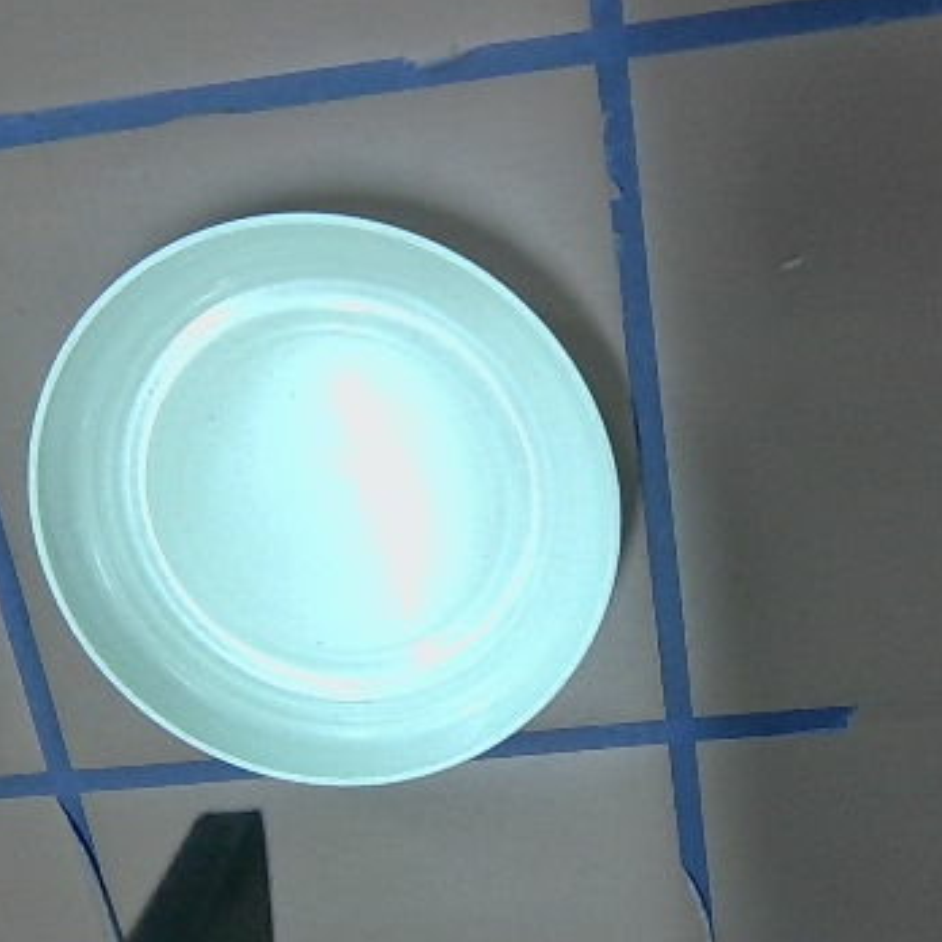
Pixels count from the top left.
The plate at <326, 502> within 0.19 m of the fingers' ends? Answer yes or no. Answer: no
